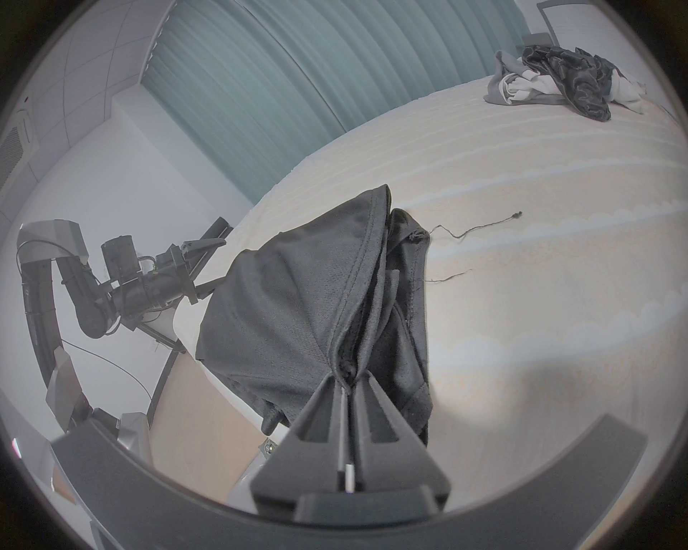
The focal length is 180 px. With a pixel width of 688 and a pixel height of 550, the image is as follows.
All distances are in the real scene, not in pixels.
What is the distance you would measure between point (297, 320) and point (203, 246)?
0.819 feet

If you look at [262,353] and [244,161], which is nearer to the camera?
[262,353]

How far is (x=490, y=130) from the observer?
18.8 centimetres

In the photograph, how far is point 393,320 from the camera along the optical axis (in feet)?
0.339

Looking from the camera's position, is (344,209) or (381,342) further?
(344,209)

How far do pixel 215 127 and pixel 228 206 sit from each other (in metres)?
0.957

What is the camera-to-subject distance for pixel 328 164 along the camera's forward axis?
56.8 cm

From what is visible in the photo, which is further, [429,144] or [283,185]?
[283,185]

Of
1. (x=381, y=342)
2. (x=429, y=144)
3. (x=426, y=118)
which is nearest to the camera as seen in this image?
(x=381, y=342)

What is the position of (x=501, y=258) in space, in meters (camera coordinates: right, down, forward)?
(0.101, -0.011, 0.096)

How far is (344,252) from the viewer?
13.8 cm

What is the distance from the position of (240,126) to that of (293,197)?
1811 millimetres

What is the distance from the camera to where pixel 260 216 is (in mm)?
623

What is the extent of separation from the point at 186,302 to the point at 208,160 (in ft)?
7.416

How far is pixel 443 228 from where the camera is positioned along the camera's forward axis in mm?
139

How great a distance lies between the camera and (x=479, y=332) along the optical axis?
0.082 meters

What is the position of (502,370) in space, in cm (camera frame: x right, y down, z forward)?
(7.5, 4.5, 6.5)

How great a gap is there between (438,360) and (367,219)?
11.8cm

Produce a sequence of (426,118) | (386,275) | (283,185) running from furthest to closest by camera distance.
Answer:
(283,185) > (426,118) > (386,275)

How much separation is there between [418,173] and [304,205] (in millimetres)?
252

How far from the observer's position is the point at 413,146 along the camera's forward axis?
0.926 feet

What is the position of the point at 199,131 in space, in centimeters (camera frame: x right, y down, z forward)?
(-169.3, -169.8, 147.5)

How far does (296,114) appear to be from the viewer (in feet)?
4.172
